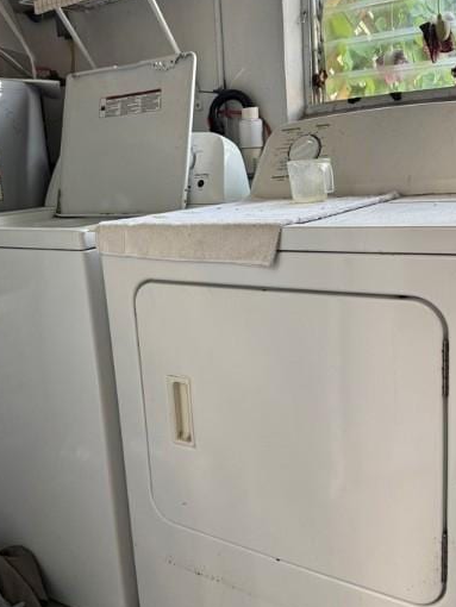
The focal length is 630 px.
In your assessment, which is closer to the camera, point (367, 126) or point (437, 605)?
point (437, 605)

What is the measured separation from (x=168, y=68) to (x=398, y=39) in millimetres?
658

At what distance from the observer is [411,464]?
96 centimetres

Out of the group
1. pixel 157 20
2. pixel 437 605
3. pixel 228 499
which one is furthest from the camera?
pixel 157 20

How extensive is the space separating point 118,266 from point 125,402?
0.29 meters

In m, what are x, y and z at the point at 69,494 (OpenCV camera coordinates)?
(-0.37, 0.45, 1.47)

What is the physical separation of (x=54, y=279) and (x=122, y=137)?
65cm

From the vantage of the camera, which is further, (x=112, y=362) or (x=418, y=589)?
(x=112, y=362)

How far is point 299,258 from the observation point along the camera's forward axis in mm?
1008

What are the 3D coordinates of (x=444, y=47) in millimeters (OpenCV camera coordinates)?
(568, -672, 1658)

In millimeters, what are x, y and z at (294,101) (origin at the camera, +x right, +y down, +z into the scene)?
(200, -606, 1902)

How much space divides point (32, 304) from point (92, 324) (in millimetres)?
174

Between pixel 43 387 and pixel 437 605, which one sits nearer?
pixel 437 605

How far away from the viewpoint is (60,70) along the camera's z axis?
8.01 ft

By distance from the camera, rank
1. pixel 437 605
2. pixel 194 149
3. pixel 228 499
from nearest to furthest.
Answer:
pixel 437 605, pixel 228 499, pixel 194 149

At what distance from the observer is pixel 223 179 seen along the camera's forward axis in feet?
5.50

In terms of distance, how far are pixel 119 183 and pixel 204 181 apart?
0.27 metres

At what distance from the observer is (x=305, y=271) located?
1.01 meters

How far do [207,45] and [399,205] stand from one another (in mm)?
1083

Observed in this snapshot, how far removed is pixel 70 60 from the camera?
2398 mm

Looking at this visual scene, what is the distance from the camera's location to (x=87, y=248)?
1.29 m

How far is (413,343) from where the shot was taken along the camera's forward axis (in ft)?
3.03

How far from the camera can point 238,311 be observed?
1.10m
